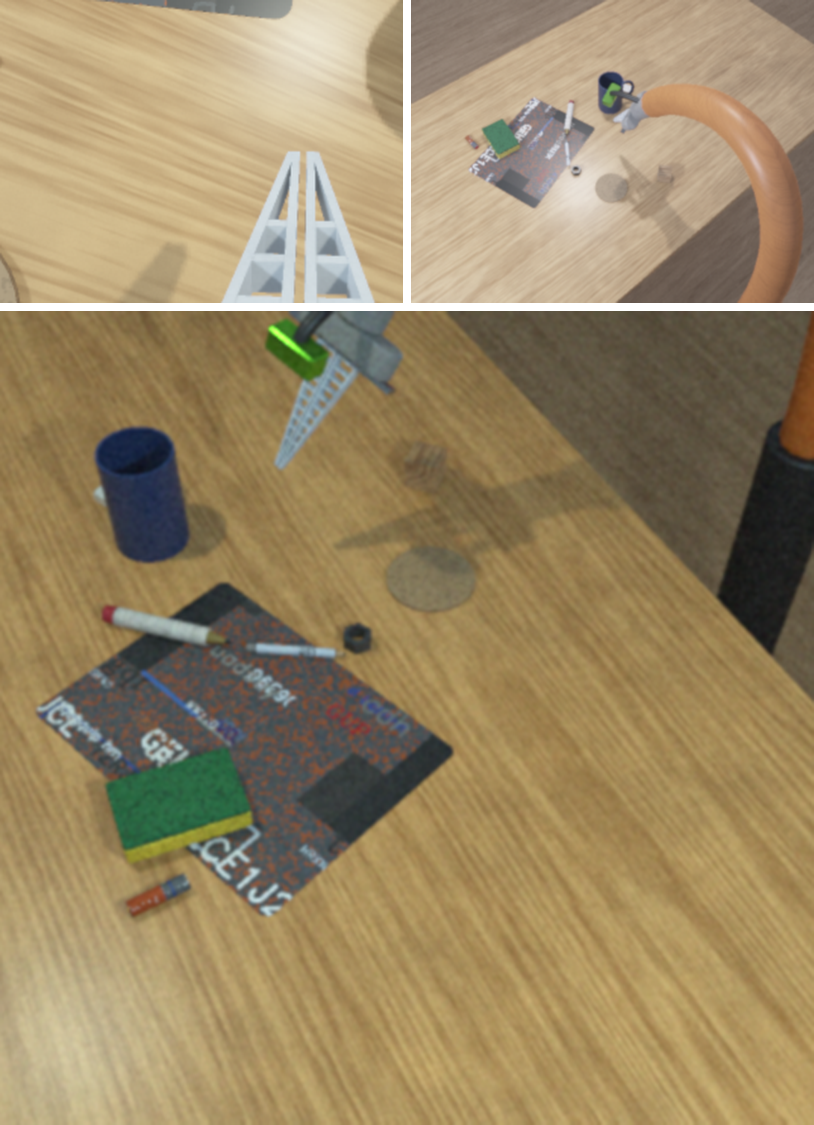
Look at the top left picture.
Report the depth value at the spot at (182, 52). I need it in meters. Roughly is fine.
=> 0.23 meters from the camera.
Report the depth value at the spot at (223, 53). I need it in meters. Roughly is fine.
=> The camera is 0.23 meters from the spot at (223, 53).
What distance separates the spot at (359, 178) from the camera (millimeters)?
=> 235 millimeters.
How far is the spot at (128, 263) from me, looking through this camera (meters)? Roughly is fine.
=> I'd estimate 0.23 meters.
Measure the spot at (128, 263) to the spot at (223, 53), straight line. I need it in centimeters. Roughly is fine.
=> It's about 10 centimeters.
